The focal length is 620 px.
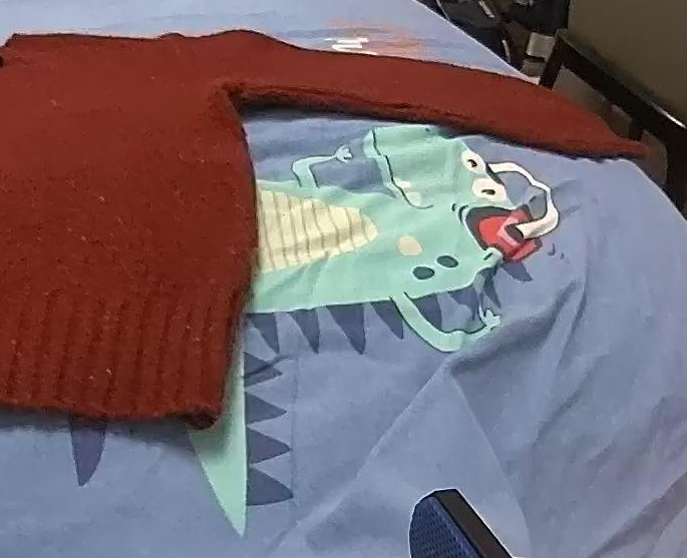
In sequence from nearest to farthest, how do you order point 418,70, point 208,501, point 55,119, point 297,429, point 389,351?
point 208,501
point 297,429
point 389,351
point 55,119
point 418,70

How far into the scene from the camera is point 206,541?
0.835 feet

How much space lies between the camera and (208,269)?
1.106 ft

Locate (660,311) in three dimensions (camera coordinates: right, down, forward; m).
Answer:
(0.234, 0.019, 0.410)

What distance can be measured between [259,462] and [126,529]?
7.0cm

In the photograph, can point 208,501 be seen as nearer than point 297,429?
Yes

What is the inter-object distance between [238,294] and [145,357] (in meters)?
0.061

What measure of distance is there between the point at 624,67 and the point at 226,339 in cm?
100.4

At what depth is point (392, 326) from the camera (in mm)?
359

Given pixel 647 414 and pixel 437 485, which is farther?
pixel 647 414

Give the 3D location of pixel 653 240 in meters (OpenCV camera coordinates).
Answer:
(0.264, -0.034, 0.474)

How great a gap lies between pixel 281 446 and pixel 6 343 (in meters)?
0.150

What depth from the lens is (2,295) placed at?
305mm

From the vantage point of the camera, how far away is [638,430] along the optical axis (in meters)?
0.342

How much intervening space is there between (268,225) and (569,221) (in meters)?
0.233

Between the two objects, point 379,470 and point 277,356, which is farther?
point 277,356

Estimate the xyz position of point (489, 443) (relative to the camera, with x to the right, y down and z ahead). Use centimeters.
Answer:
(7.9, 8.2, 30.9)

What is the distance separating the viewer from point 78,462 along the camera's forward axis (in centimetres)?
26.4

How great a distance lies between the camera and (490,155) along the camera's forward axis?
20.15 inches

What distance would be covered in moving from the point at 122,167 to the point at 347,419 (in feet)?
0.745

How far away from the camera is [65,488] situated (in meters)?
0.255

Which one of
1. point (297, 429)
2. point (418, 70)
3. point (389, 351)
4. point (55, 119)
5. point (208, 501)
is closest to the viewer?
point (208, 501)

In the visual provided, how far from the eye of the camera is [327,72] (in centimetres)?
55.2
